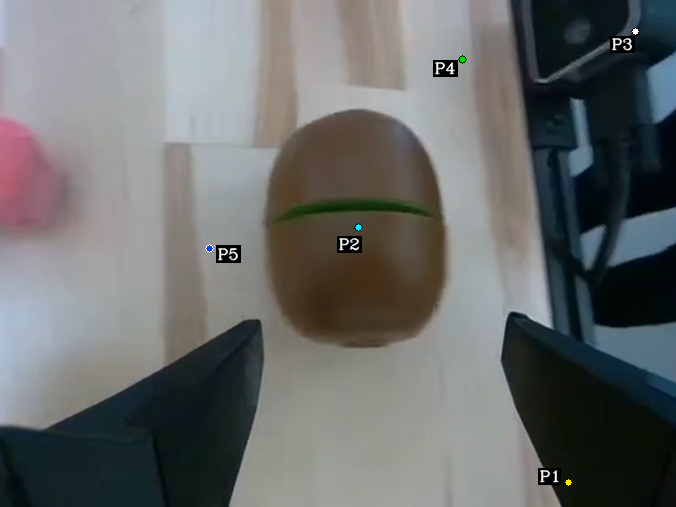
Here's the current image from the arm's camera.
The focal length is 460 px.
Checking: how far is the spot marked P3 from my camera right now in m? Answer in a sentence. It's about 0.146 meters away.
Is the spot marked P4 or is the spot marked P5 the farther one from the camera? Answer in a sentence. The spot marked P4 is further.
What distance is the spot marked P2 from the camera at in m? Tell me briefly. Estimated at 0.112 meters.
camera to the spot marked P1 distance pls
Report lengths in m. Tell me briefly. Roughly 0.080 meters from the viewpoint.
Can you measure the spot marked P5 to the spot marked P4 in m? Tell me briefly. About 0.127 meters apart.
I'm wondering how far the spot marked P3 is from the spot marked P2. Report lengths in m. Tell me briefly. Best guess: 0.117 meters.
